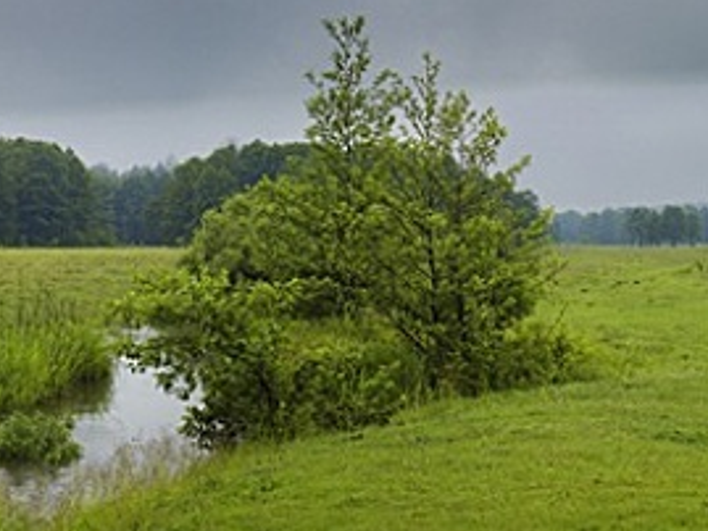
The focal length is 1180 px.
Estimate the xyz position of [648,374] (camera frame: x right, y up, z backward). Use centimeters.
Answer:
(575, -213, -2262)

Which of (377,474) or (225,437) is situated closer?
(377,474)

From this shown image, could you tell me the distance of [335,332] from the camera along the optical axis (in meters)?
28.1

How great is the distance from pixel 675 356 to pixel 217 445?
11.2 m

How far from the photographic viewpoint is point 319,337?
25716 mm

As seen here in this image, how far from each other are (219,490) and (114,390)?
49.2 feet

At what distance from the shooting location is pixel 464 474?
1452 cm

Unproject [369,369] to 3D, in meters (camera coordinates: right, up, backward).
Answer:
(0.32, -2.04, -23.35)

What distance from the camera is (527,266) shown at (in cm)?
2330

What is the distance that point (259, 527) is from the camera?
12.8m

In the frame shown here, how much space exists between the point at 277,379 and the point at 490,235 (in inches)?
210

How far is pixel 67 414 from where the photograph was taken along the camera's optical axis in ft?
84.8

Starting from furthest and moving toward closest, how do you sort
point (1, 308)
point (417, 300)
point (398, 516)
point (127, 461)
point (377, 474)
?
point (1, 308)
point (417, 300)
point (127, 461)
point (377, 474)
point (398, 516)

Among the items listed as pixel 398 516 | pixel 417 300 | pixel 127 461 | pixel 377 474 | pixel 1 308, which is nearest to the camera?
pixel 398 516

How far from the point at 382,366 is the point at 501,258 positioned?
3.42 m

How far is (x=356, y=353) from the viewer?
68.6 feet

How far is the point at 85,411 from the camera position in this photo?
26.4 metres

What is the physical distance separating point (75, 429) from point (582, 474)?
12671 millimetres

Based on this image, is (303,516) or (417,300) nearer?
(303,516)

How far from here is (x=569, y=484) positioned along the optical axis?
13.6 m

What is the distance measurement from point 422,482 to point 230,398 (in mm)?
6582

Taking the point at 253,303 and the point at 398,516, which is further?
the point at 253,303

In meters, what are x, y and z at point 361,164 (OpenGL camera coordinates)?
(0.19, 2.07, -24.61)
